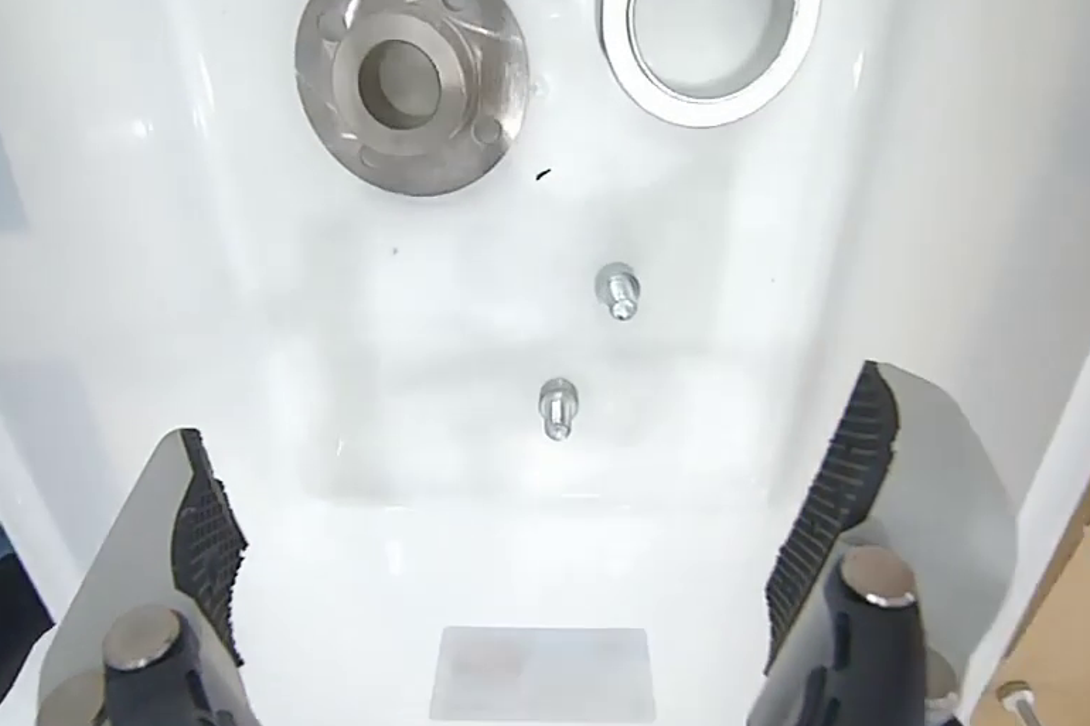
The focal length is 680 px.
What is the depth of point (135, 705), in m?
0.074
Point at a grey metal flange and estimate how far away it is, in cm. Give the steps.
Location: (411, 71)
Endpoints: (296, 69), (527, 69)
Size in pixels = 527 - 296 = 231 px
Actual size ~ 5.4 cm
Depth = focal length * actual size / size in pixels = 680 * 5.4 / 231 = 15.9 cm
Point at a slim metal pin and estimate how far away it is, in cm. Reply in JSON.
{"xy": [1024, 709], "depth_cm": 28.8}
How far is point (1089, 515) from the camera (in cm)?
15.8
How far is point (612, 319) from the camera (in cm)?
20.3
